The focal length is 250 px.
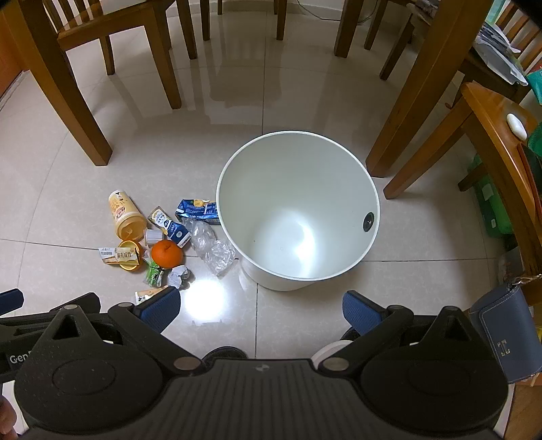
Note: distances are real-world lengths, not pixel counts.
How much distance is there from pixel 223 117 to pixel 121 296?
1.907 feet

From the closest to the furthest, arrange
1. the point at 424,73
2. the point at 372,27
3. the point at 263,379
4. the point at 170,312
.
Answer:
1. the point at 263,379
2. the point at 170,312
3. the point at 424,73
4. the point at 372,27

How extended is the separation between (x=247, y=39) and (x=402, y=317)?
126.0 centimetres

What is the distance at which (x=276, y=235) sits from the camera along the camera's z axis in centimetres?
49.9

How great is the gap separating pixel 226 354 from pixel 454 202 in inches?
31.73

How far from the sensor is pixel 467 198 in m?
0.69

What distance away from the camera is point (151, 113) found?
701 millimetres

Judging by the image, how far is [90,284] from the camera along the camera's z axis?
486 mm

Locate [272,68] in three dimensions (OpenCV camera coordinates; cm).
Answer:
(-0.8, -61.8, 82.2)

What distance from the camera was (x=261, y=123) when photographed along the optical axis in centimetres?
70.4

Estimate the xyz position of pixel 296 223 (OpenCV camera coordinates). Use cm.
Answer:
(4.5, -1.0, 51.1)

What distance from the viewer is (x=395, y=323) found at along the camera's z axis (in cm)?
7.4

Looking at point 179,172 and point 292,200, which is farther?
point 179,172

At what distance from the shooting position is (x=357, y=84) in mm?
834

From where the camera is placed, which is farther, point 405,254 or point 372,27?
point 372,27

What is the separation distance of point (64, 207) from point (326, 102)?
3.024 ft

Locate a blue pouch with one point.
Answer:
[507, 338]

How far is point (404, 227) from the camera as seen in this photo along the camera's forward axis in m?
0.62
